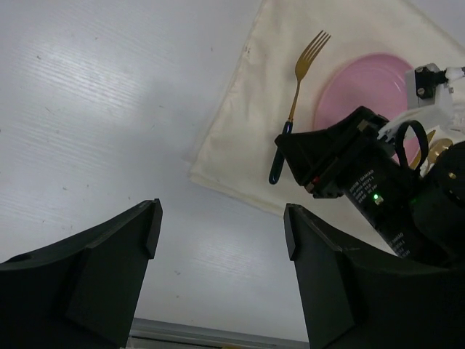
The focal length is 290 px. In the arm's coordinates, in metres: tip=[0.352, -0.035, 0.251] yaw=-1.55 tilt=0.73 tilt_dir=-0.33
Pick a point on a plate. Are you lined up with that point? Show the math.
Plate: pixel (363, 87)
Spot straight below the gripper: (174, 154)
Offset right in the image ≈ 0.276 m
Offset up in the image ≈ 0.093 m
Image right, in the arm's axes = (cos(yaw), sin(yaw)) = (cos(-1.55), sin(-1.55)) = (0.021, -1.000)
Image up, in the arm's axes = (-sin(yaw), cos(yaw)) = (1.000, 0.021)
Move = offset right * image right + offset up * image up = 0.276 * (0.021, -1.000) + 0.093 * (1.000, 0.021) = (0.099, -0.274) m
Goal = tip + move = (0.352, -0.035) + (0.099, -0.274) = (0.451, -0.309) m
Distance to move = sqrt(0.099^2 + (-0.274)^2) = 0.291 m
Lined up (within 0.02 m)? 0.291 >= 0.02, so no
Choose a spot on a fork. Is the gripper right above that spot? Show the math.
Fork: pixel (298, 72)
Spot straight below the gripper: (174, 154)
Offset right in the image ≈ 0.167 m
Offset up in the image ≈ 0.108 m
Image right, in the arm's axes = (cos(yaw), sin(yaw)) = (cos(-1.55), sin(-1.55)) = (0.021, -1.000)
Image up, in the arm's axes = (-sin(yaw), cos(yaw)) = (1.000, 0.021)
Move = offset right * image right + offset up * image up = 0.167 * (0.021, -1.000) + 0.108 * (1.000, 0.021) = (0.112, -0.165) m
Goal = tip + move = (0.352, -0.035) + (0.112, -0.165) = (0.464, -0.200) m
Distance to move = sqrt(0.112^2 + (-0.165)^2) = 0.199 m
Lined up (within 0.02 m)? 0.199 >= 0.02, so no
